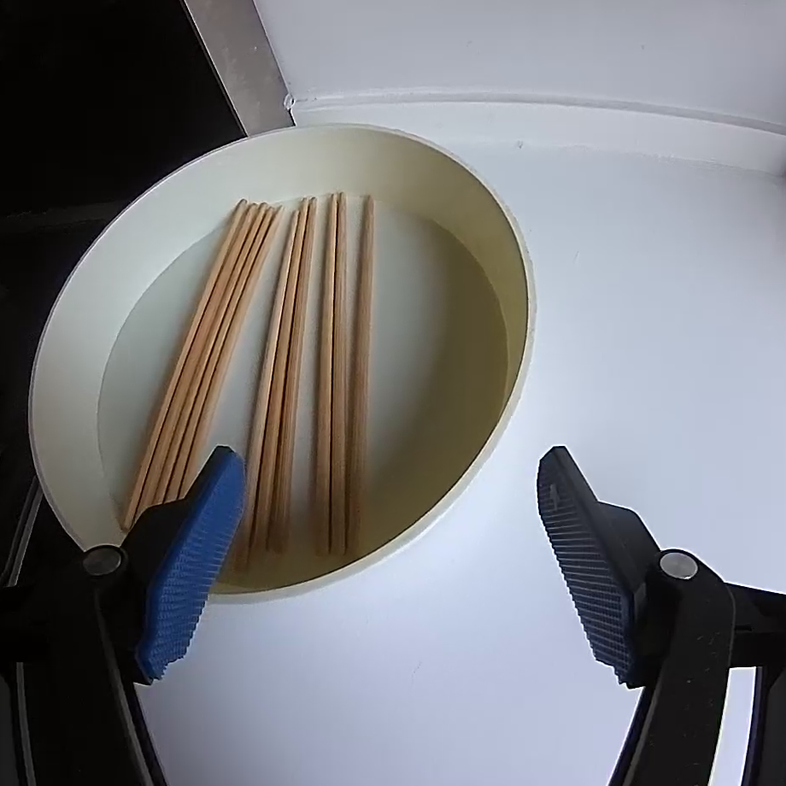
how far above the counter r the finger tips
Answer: 5.8 inches.
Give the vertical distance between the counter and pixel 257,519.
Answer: 1.1 inches.
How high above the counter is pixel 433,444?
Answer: 1.0 inches.
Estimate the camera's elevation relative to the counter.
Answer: 10.8 inches.
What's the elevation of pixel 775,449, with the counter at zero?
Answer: 0.0 inches.
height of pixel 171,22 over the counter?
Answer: 6.8 inches.
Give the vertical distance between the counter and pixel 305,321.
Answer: 0.9 inches.
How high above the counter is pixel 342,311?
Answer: 1.1 inches.
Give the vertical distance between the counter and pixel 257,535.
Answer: 1.1 inches.
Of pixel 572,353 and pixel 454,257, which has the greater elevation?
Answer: Pixel 454,257.
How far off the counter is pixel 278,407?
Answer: 1.1 inches.
